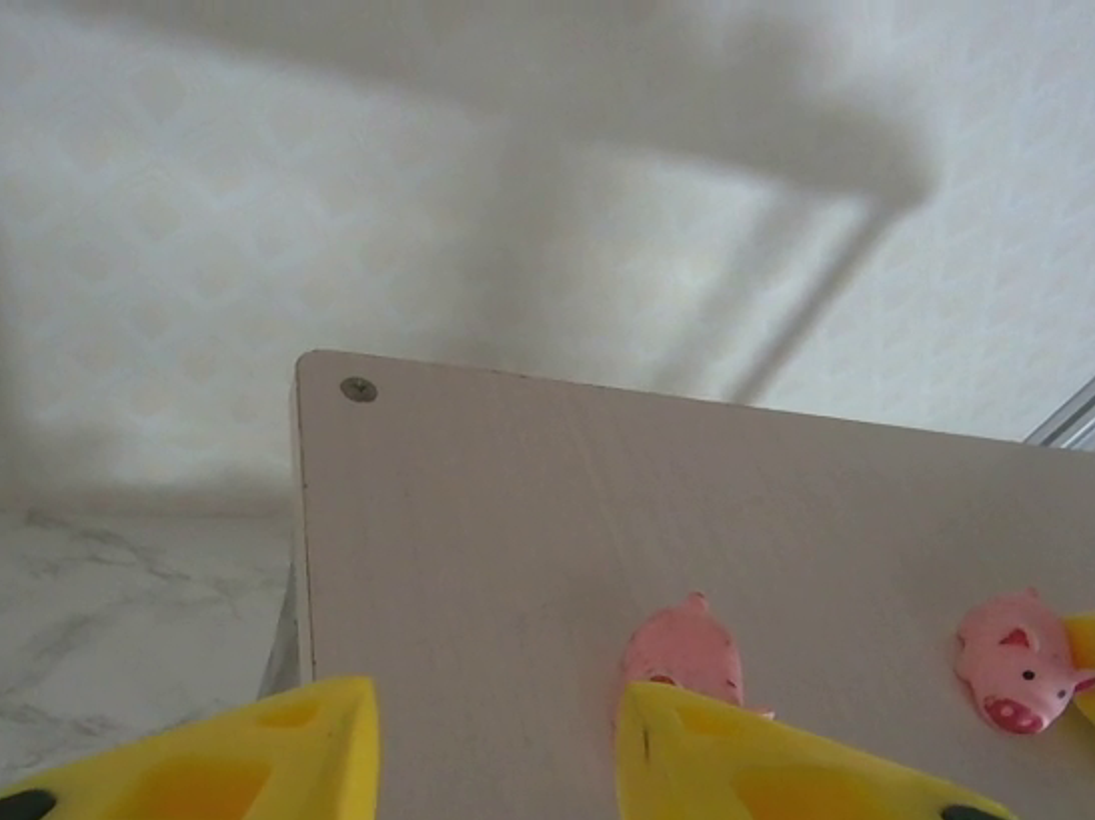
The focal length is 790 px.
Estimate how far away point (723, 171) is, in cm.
48.8
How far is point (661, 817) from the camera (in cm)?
7.3
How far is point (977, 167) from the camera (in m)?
0.537
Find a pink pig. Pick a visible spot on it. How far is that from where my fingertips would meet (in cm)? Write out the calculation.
Where the fingertips would meet: pixel (501, 720), depth ≈ 9.5 cm
Pink pig: pixel (1019, 671), depth ≈ 23.9 cm
Forward = object depth − fingertip depth = 23.9 − 9.5 = 14.4 cm
Right of the fingertips ≈ 16.1 cm
Down from the fingertips ≈ 3.0 cm
Distance = √(forward² + right² + down²) = √(14.4² + 16.1² + 3.0²) = 21.8 cm
